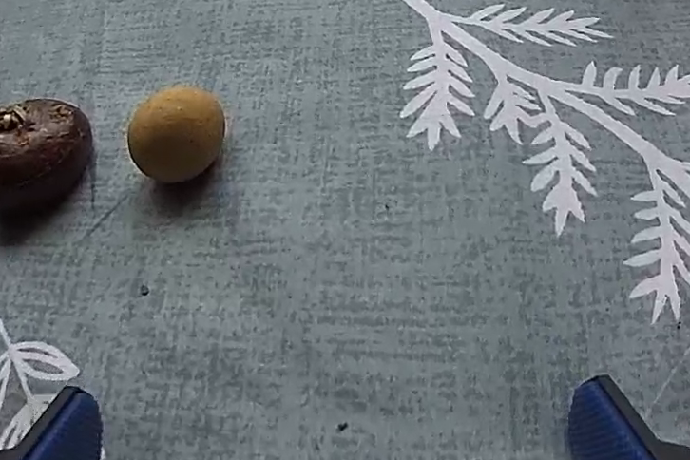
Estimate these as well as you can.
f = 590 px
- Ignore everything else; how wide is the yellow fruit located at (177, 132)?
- about 0.028 m
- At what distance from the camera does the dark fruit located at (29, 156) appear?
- about 0.151 m
